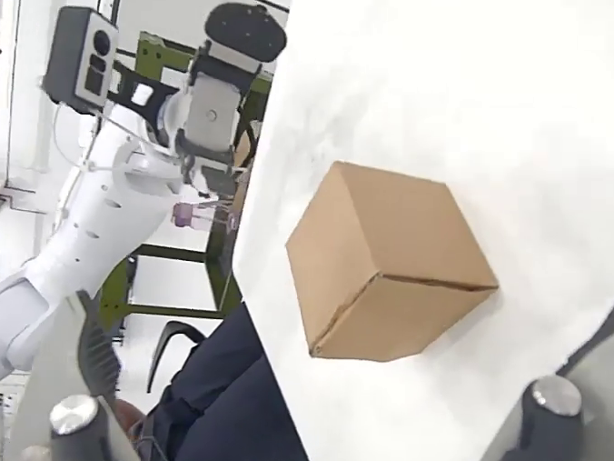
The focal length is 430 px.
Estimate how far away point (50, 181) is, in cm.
583.5
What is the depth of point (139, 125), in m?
0.418
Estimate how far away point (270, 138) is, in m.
0.585
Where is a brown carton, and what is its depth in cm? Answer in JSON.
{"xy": [386, 261], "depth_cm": 20.8}
